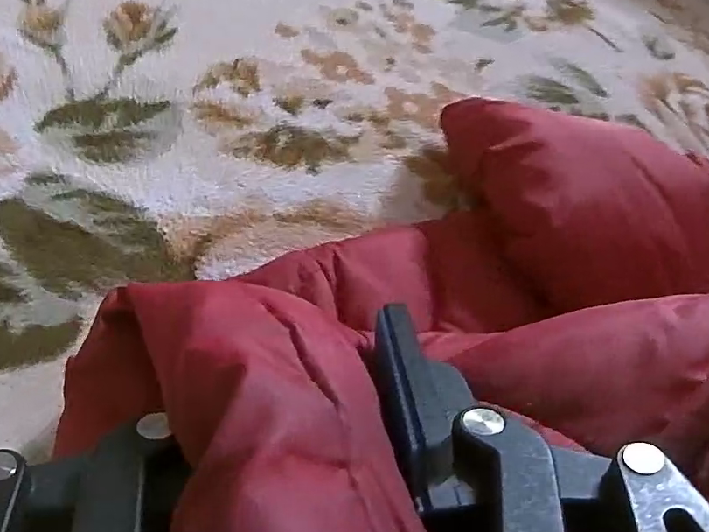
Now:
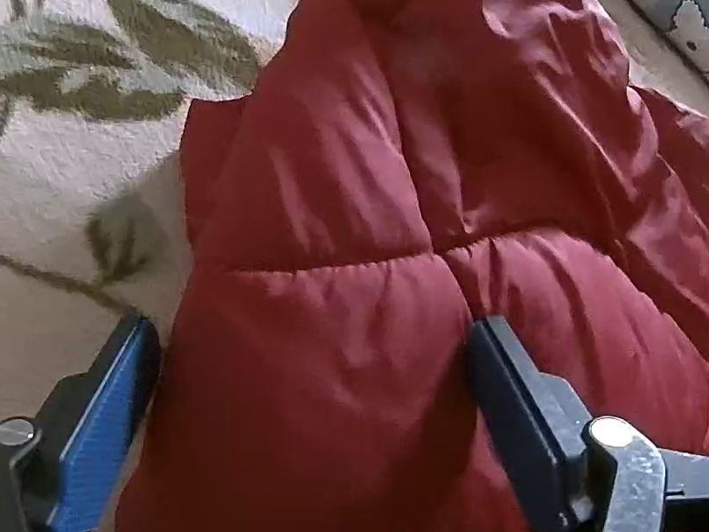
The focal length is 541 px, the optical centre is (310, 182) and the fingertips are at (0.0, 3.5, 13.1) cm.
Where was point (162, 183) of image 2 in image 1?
[61, 432]
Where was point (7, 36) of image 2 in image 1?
out of view
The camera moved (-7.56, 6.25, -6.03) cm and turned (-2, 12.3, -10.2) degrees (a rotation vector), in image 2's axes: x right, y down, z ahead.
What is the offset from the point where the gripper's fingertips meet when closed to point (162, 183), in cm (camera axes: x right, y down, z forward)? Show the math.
Same point in image 1: (61, 432)
Lens distortion: too large to triangulate
Depth ≈ 19.8 cm
Right of the camera ≈ -5.6 cm
Down from the camera ≈ 0.0 cm
Offset = (right, down, depth) − fingertips = (-5.6, 0.0, 19.8) − (0.0, 3.5, 13.1) = (-5.6, -3.5, 6.7) cm
Is that point where the fingertips would close? no
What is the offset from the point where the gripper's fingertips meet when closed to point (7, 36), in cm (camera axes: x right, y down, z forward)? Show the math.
Same point in image 1: out of view, so can't triangulate
Depth ≈ 18.8 cm
Right of the camera ≈ -12.2 cm
Down from the camera ≈ -5.9 cm
Offset = (right, down, depth) − fingertips = (-12.2, -5.9, 18.8) − (0.0, 3.5, 13.1) = (-12.2, -9.4, 5.7) cm
Is that point where the fingertips would close? no
